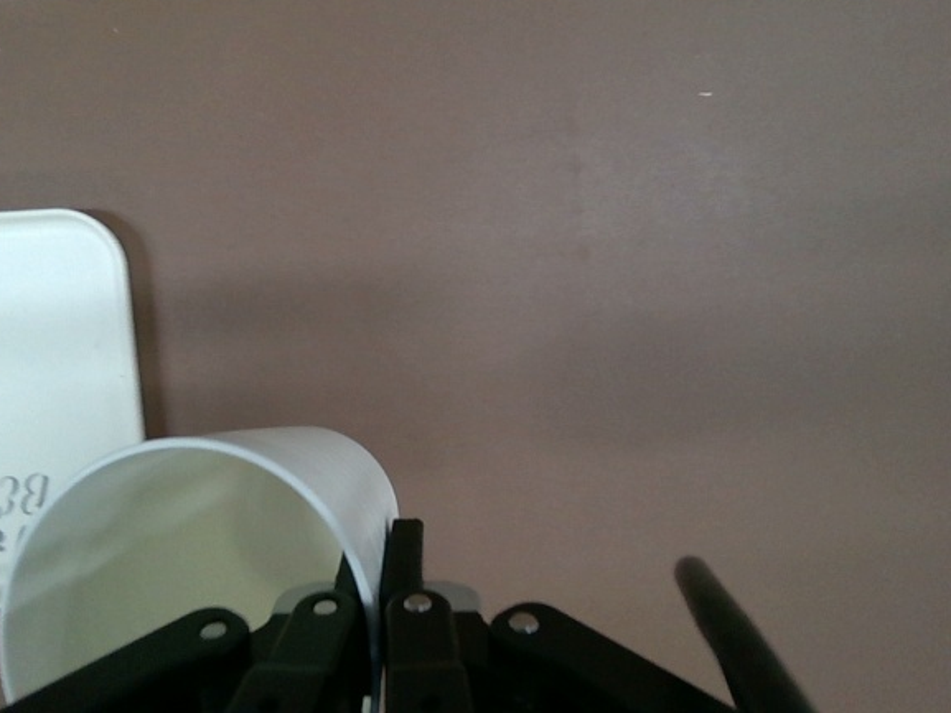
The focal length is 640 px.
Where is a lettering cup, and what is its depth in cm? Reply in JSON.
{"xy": [172, 527], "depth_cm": 19.4}
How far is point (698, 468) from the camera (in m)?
0.364
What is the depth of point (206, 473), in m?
0.206
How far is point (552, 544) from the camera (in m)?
0.368
